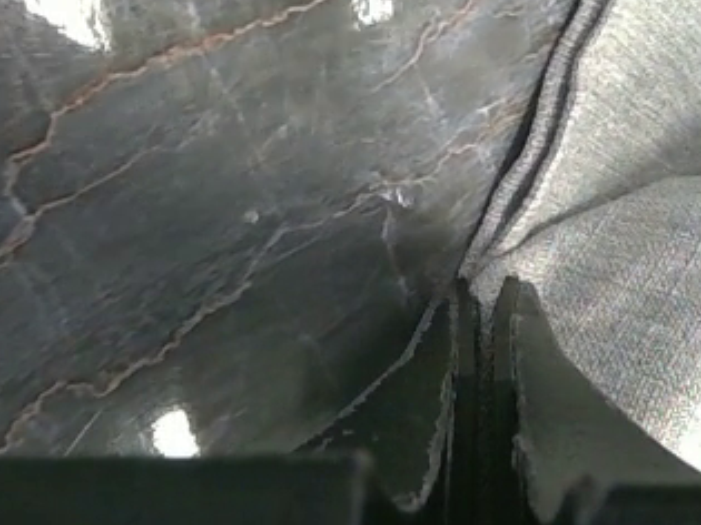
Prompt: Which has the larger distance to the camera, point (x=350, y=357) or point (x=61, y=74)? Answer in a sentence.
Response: Between point (x=350, y=357) and point (x=61, y=74), the object deeper in the scene is point (x=350, y=357).

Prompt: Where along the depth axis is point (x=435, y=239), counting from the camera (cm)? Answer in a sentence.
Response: In this image, the depth of point (x=435, y=239) is roughly 14.4 cm.

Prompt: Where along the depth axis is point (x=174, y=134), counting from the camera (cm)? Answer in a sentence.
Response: The picture puts point (x=174, y=134) at a depth of 10.6 cm.

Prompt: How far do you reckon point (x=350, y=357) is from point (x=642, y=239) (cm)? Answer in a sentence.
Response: Point (x=642, y=239) lies at a distance from point (x=350, y=357) of about 5.9 cm.

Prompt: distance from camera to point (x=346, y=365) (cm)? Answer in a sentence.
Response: The camera depth at point (x=346, y=365) is 14.4 cm.

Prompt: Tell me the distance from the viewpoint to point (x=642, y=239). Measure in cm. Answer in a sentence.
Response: The estimated depth of point (x=642, y=239) from the camera is 15.7 cm.

